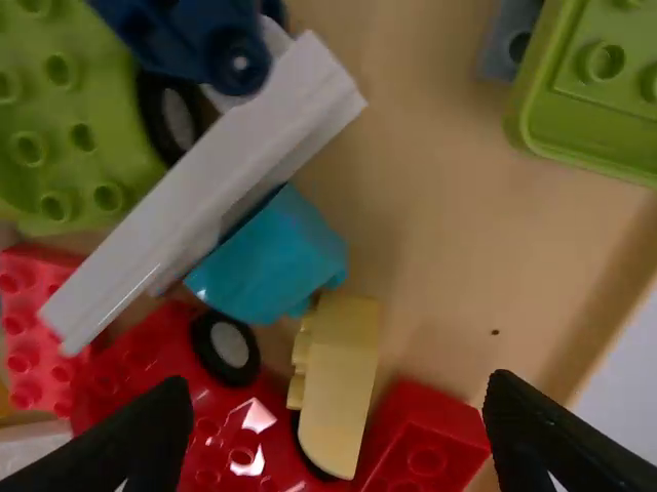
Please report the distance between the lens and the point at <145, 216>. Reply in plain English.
Estimated at 9.6 cm.
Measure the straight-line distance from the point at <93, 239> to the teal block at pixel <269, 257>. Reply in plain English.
Roughly 7.2 cm.
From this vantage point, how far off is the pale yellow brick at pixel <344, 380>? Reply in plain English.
11.0 cm, roughly.
